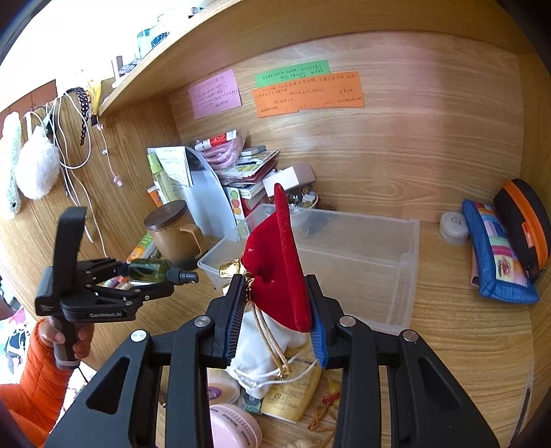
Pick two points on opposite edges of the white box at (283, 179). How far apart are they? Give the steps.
Real size: about 9.4 cm
Edge pixels: (264, 187), (311, 170)
Size in the image = sqrt((311 - 264)^2 + (187 - 170)^2) = 50 px
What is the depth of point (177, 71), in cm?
25.1
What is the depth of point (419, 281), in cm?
24.0
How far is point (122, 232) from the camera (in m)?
0.410
